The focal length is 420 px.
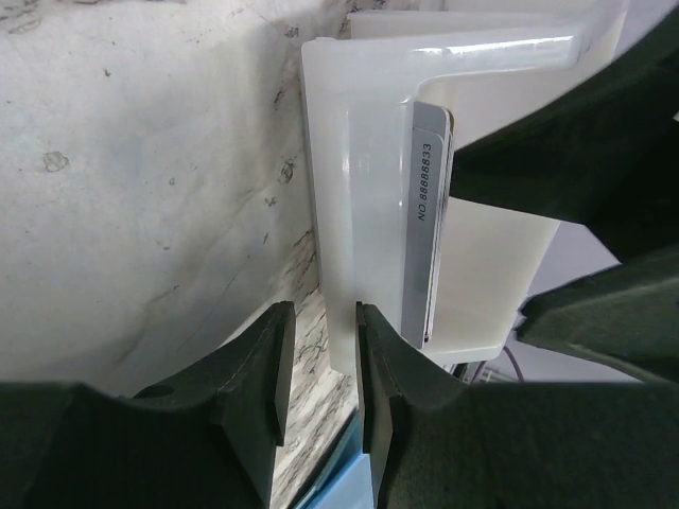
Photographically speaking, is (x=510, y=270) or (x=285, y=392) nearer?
(x=285, y=392)

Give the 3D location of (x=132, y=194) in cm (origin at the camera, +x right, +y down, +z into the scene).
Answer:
(-5.1, -1.6, 9.9)

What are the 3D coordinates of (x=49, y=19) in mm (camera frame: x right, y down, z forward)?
(-54, -44, 75)

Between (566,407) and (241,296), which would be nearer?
(566,407)

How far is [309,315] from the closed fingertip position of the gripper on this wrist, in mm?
41

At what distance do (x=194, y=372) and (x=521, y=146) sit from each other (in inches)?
5.06

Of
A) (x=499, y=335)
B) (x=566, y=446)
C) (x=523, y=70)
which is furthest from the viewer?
(x=499, y=335)

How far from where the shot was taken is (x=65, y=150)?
0.275 ft

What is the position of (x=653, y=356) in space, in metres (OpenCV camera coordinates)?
(0.079, 0.025, 0.105)

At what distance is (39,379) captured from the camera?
0.305ft

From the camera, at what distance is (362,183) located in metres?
0.12

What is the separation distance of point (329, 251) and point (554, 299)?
0.07 meters

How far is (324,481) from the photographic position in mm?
247

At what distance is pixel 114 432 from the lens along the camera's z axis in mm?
38

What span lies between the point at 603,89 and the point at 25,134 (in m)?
0.16

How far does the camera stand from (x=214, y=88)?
0.11 m

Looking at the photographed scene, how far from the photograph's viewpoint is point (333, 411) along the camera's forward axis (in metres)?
0.25

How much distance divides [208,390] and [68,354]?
4.9 centimetres

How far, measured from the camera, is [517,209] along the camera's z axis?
0.17 m

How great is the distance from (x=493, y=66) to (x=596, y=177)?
0.281 ft

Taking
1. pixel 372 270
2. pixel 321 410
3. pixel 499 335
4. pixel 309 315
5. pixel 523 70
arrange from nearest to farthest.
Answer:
pixel 523 70 < pixel 372 270 < pixel 499 335 < pixel 309 315 < pixel 321 410

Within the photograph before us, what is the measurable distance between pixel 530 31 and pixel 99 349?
0.13m

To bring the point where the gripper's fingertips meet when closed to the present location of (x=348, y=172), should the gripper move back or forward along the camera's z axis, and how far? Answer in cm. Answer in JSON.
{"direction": "back", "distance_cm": 3.4}

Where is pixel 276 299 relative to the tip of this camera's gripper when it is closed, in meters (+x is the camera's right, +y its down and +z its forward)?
(-0.019, -0.003, 0.015)

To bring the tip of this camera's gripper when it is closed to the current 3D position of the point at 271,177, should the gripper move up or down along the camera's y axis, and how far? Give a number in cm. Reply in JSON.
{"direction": "up", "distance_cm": 4.6}

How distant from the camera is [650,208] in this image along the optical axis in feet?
0.50

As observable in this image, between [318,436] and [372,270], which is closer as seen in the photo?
[372,270]
